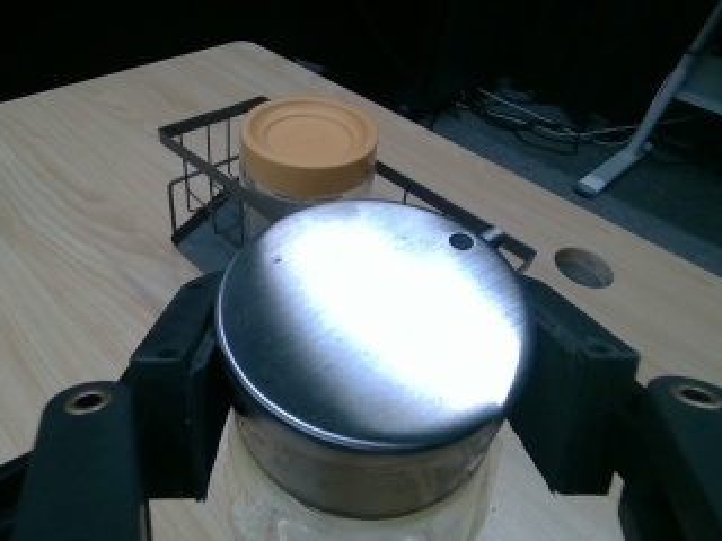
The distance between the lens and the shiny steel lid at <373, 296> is 2.9 inches.
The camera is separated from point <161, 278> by 14.0 inches.
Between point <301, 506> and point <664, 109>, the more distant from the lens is point <664, 109>.
